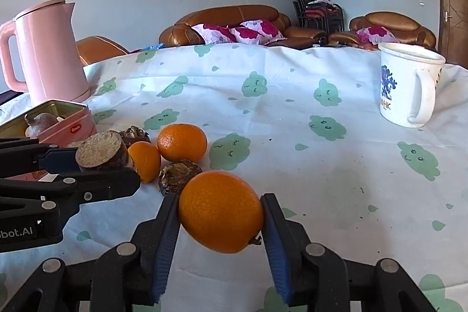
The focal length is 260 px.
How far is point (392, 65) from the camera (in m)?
0.25
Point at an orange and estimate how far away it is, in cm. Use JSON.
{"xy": [220, 211], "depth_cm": 10.1}
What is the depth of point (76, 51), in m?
0.46
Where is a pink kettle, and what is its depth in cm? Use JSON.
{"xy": [51, 66], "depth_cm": 41.9}
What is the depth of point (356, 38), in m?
2.84
